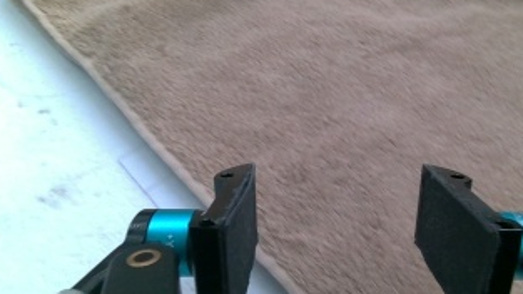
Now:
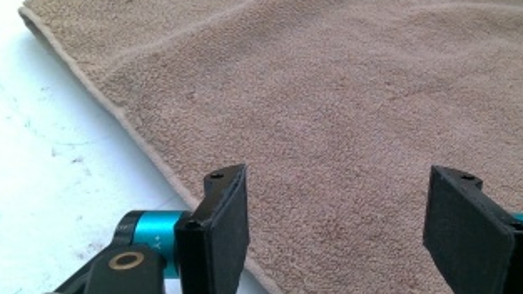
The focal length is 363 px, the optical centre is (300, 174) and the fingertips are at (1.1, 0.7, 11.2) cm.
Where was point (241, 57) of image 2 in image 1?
[215, 15]
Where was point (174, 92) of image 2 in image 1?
[144, 44]
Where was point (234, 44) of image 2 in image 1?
[209, 2]
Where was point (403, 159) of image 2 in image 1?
[373, 111]
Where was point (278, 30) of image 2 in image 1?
out of view
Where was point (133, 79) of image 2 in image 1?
[103, 30]
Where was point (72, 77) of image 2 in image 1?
[41, 31]
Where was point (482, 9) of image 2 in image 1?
out of view
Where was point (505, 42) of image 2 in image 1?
[481, 8]
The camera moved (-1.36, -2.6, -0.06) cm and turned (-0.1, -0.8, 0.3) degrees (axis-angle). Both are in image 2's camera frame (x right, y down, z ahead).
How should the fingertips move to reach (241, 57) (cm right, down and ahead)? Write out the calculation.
Match in image 1: (215, 15)
Lens distortion: small
With the camera's turn undone = (215, 15) rotated by (0.1, 0.8, -0.3) degrees = (219, 15)
Disparity in y = 15 − 57 = -42 px
Pixels from centre = 15 − 174 = -159 px
Depth = (focal length × move down − pixels from centre × move ahead) ÷ disparity = (363 × (-2.6) − (-159) × (-0.06)) ÷ (-42) = (-943.8 − 9.54) ÷ (-42) = -953.34 ÷ (-42) = 22.7 cm
Right of the camera = (x − centre x) × depth ÷ focal length = (241 − 300) × 22.7 ÷ 363 = -3.7 cm
Down from the camera = (y − centre y) × depth ÷ focal length = (57 − 174) × 22.7 ÷ 363 = -7.3 cm
Offset = (right, down, depth) − fingertips = (-3.7, -7.3, 22.7) − (1.1, 0.7, 11.2) = (-4.8, -8.0, 11.5) cm
Would the fingertips close on that exact spot? no
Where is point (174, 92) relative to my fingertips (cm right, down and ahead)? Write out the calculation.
Match in image 1: (144, 44)
Lens distortion: small
With the camera's turn undone = (144, 44) rotated by (0.1, 0.8, -0.3) degrees = (149, 45)
Disparity in y = 45 − 92 = -47 px
Pixels from centre = 45 − 174 = -129 px
Depth = (focal length × move down − pixels from centre × move ahead) ÷ disparity = (363 × (-2.6) − (-129) × (-0.06)) ÷ (-47) = (-943.8 − 7.74) ÷ (-47) = -951.54 ÷ (-47) = 20.2 cm
Right of the camera = (x − centre x) × depth ÷ focal length = (174 − 300) × 20.2 ÷ 363 = -7.0 cm
Down from the camera = (y − centre y) × depth ÷ focal length = (92 − 174) × 20.2 ÷ 363 = -4.6 cm
Offset = (right, down, depth) − fingertips = (-7.0, -4.6, 20.2) − (1.1, 0.7, 11.2) = (-8.1, -5.3, 9.0) cm
Would the fingertips close on that exact spot? no
